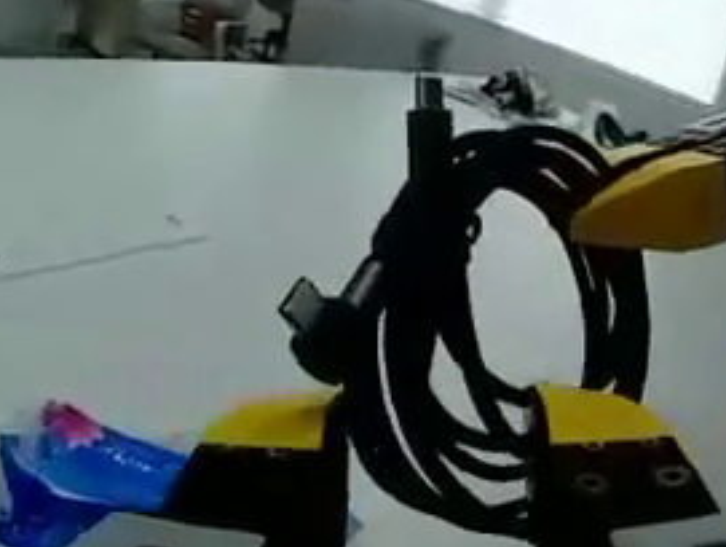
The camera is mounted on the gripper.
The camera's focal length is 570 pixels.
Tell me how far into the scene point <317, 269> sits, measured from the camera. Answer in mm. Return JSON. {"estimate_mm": 551}
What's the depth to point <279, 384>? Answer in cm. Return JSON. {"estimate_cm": 40.5}
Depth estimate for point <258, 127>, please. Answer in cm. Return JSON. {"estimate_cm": 85.5}
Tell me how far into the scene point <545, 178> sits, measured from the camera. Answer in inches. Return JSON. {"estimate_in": 6.0}
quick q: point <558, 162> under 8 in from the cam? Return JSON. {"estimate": true}
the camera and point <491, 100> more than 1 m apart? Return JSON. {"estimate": true}
